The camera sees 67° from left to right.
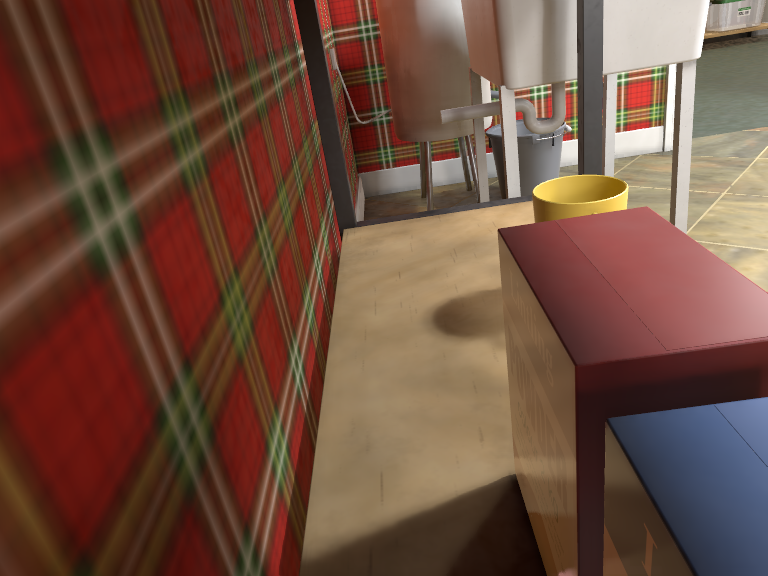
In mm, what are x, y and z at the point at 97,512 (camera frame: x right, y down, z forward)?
(-138, 108, 279)

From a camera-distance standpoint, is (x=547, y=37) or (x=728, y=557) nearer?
(x=728, y=557)

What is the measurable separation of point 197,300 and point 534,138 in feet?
5.807

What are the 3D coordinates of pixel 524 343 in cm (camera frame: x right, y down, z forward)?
(10.1, 4.0, 41.9)

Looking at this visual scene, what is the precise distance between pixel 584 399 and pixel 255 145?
54.1 centimetres

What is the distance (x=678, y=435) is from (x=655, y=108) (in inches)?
99.81

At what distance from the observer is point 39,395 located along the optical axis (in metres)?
0.250

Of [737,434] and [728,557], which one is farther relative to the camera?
[737,434]

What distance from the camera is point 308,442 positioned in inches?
30.06

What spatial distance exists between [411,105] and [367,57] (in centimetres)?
49.7

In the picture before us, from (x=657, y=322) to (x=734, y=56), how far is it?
5070 mm

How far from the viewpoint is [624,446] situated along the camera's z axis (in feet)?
0.767

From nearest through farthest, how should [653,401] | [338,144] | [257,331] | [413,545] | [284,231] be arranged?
1. [653,401]
2. [413,545]
3. [257,331]
4. [284,231]
5. [338,144]

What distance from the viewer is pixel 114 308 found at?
0.322 metres

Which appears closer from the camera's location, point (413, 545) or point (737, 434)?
point (737, 434)

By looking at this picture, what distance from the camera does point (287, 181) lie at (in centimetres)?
88.4

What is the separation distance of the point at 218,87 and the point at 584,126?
0.876m

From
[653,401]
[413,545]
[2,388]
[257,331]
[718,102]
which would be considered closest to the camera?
[2,388]

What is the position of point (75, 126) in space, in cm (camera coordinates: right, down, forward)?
(-16.4, -8.6, 31.0)

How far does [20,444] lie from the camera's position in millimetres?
234

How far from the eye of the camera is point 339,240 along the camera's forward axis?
145.9 centimetres

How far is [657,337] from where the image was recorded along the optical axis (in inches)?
11.71

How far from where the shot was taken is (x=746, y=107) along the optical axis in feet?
9.641
